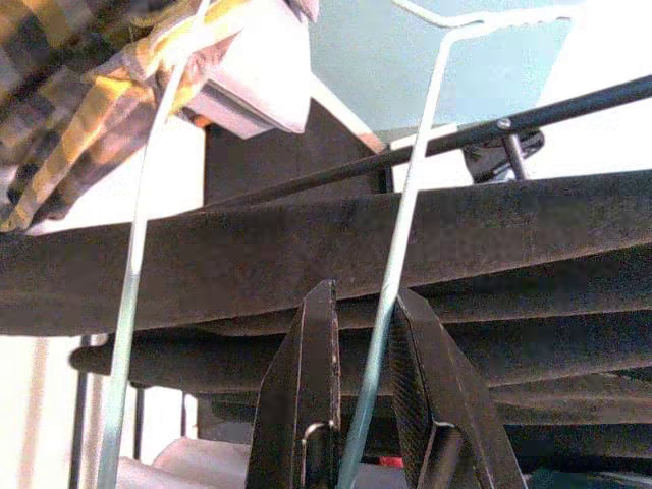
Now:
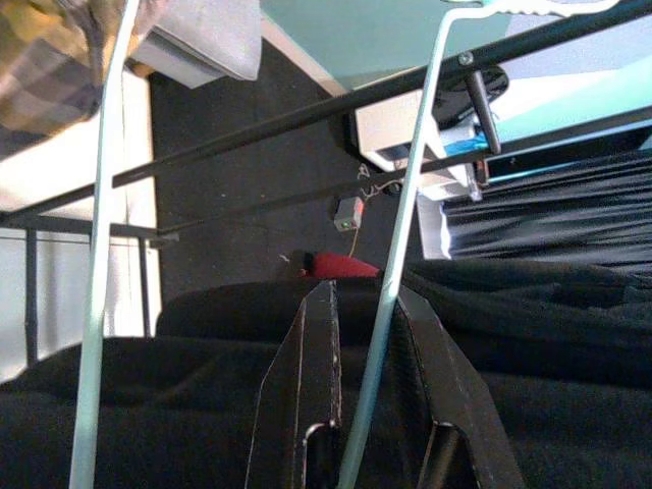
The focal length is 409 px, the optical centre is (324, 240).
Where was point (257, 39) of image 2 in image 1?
[305, 97]
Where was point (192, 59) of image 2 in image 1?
[247, 114]
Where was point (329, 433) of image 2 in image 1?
on the gripper
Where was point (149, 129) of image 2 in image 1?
[202, 175]
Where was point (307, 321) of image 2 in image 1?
on the gripper
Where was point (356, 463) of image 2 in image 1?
on the gripper
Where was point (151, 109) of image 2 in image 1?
[205, 156]
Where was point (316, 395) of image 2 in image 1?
on the gripper
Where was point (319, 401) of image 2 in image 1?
on the gripper
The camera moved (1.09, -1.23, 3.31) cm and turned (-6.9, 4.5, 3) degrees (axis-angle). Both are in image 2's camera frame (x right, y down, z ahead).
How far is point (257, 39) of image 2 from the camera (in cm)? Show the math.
Same point in image 1: (305, 97)
Lens distortion: small
Without the rotation = (305, 97) rotated by (6.9, -4.5, -3) degrees = (261, 40)
Disparity in x = 261 - 257 = 4 px, too small to triangulate
Estimated depth ≈ 93.4 cm
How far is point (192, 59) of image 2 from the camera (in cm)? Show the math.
Same point in image 1: (247, 114)
Lens distortion: small
Without the rotation = (247, 114) rotated by (6.9, -4.5, -3) degrees = (200, 60)
Disparity in x = 200 - 192 = 8 px, too small to triangulate
Estimated depth ≈ 86.4 cm
